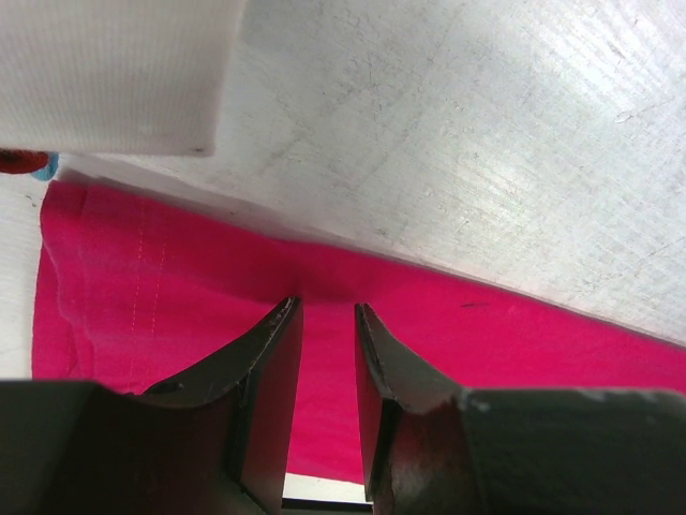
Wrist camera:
1. Does the camera see the spot at (213, 170) from a shorter distance than the spot at (379, 395)? Yes or no?
No.
2. How much farther than the spot at (299, 67) is the spot at (53, 275) from the camera?
3.5 cm.
3. Tell me the distance between the spot at (299, 67) and the spot at (213, 170).
4.1 cm.
4. The spot at (255, 175) — depth?
13.2 cm.
5. Could you estimate how far the spot at (582, 96) is from the camera?
12.6 cm.
